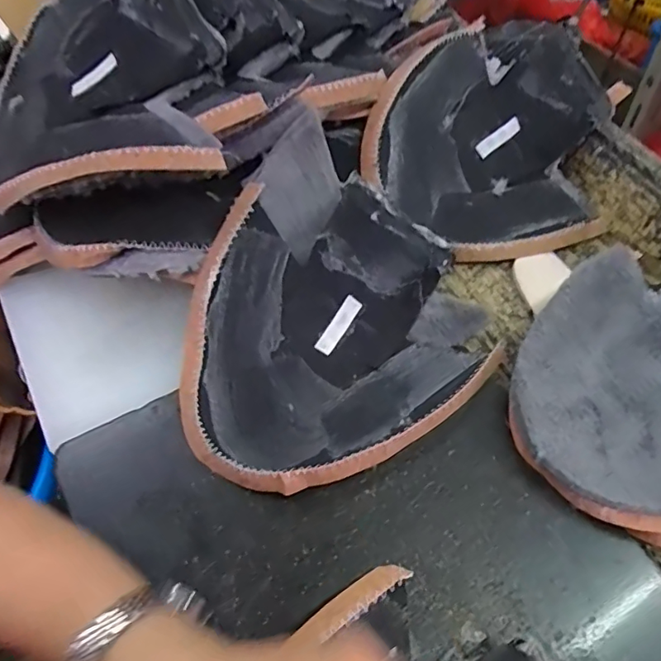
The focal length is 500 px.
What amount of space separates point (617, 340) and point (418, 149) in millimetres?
252

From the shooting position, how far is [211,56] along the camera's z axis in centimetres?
42.9

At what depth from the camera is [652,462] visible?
29.7 centimetres

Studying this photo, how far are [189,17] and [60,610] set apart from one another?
0.420m

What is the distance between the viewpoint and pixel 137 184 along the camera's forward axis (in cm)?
44.6

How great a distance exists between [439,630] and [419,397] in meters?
0.155

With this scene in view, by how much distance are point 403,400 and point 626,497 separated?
0.519ft

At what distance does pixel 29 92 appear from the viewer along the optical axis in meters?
0.495

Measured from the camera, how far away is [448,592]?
28.6cm

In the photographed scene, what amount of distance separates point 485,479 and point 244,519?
166 mm

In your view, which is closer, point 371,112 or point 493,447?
point 493,447

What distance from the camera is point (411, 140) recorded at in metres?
0.487

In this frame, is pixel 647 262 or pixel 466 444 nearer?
pixel 466 444

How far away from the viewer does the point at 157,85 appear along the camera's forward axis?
42.5 centimetres

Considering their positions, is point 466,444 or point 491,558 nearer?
point 491,558

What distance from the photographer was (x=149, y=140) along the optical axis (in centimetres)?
39.6

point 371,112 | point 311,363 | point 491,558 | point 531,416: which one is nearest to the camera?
point 491,558

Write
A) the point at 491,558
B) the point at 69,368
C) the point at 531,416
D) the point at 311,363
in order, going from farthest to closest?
the point at 69,368
the point at 311,363
the point at 531,416
the point at 491,558

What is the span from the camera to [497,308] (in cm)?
45.8

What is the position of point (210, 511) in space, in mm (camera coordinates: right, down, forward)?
(-80, 124, 335)

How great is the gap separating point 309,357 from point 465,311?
0.441 feet

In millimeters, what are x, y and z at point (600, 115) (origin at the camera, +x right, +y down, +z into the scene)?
(244, -190, 460)

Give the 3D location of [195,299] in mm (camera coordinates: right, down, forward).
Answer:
(-101, -20, 406)
